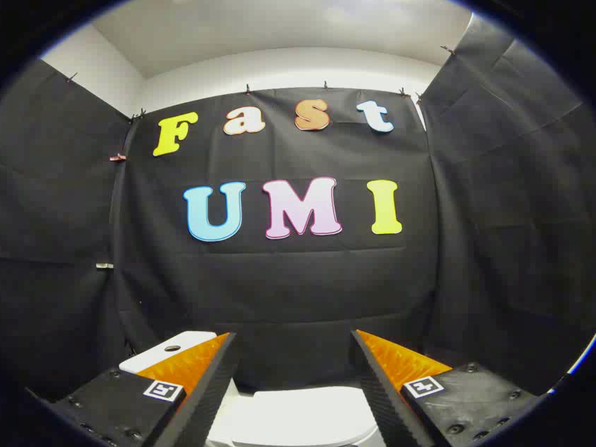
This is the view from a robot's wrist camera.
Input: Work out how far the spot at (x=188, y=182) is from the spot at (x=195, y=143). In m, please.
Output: 0.308 m
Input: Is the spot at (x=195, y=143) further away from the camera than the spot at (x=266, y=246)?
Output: yep
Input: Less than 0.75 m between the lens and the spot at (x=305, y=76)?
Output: nope
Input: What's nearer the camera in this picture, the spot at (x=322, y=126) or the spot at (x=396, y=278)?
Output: the spot at (x=396, y=278)
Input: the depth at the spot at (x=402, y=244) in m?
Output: 1.047 m
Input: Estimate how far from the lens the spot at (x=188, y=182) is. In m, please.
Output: 1.108 m
